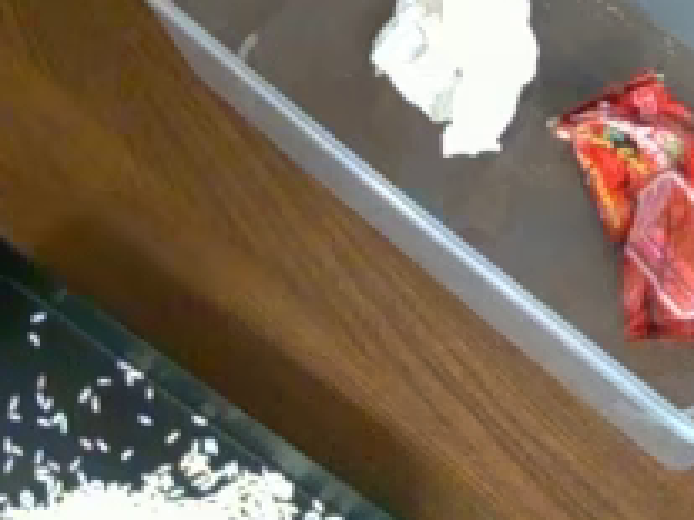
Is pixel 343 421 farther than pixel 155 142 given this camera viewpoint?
No

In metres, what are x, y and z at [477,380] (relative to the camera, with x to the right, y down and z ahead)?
(0.054, 0.049, 0.450)

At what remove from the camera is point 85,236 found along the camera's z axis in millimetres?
503

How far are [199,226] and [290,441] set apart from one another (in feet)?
0.36

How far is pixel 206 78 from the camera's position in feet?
1.66

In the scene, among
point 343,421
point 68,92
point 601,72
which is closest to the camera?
point 343,421

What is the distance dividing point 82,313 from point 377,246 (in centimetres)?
12.9

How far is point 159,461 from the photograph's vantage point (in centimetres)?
45.1

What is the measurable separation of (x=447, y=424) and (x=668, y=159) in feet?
0.46

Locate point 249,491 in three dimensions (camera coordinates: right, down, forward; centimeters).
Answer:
(-3.8, 9.2, 44.1)

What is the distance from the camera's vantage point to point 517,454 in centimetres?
43.6

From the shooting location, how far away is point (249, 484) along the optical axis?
442 mm

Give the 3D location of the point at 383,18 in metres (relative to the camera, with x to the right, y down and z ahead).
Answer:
(0.018, -0.117, 0.523)

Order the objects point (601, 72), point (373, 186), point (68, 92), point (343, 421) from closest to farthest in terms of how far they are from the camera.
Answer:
1. point (373, 186)
2. point (343, 421)
3. point (601, 72)
4. point (68, 92)

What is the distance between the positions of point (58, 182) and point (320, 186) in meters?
0.12

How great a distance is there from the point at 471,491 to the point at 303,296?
0.11m

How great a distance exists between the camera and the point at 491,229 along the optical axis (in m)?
0.47

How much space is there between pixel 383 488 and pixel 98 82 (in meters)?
0.24

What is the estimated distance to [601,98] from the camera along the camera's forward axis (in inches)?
18.34

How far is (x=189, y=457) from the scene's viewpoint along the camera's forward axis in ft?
1.48

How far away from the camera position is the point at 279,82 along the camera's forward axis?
0.52 m

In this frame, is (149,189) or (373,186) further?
(149,189)

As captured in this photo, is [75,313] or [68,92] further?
[68,92]
